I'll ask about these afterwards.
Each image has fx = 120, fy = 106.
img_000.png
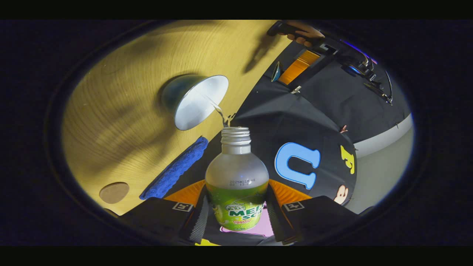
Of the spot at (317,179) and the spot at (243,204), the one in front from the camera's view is the spot at (243,204).
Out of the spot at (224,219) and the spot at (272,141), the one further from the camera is the spot at (272,141).
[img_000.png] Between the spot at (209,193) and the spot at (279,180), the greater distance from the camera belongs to the spot at (279,180).
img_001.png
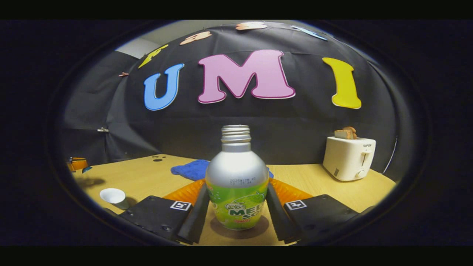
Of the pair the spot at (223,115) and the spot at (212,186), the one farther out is the spot at (223,115).
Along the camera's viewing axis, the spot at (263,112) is 42.1 centimeters out.
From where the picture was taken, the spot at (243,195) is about 9.1 centimeters away.
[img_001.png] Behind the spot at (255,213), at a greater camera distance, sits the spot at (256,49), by 25.1 centimeters.
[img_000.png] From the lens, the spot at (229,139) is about 10.3 centimeters away.
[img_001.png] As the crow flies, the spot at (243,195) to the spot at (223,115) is 40.7 centimeters.
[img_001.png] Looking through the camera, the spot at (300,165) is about 44.6 centimeters away.
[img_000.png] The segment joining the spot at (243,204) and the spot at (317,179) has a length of 62.9 centimeters.
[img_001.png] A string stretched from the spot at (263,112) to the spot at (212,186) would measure 37.7 centimeters.
